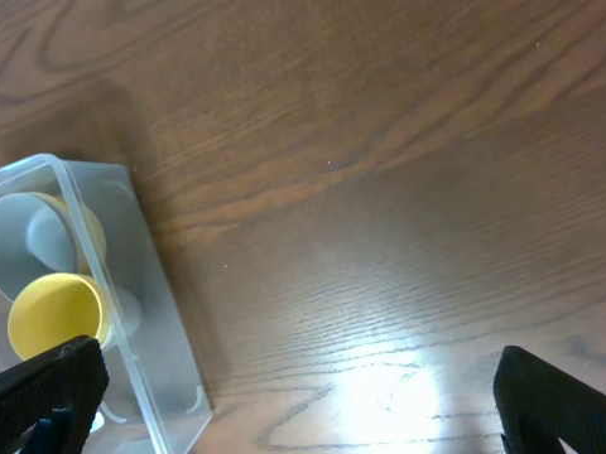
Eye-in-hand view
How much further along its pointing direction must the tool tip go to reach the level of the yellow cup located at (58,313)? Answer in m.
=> 0.226
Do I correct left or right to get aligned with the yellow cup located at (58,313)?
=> left
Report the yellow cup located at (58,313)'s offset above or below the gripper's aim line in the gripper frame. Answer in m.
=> 0.152 down
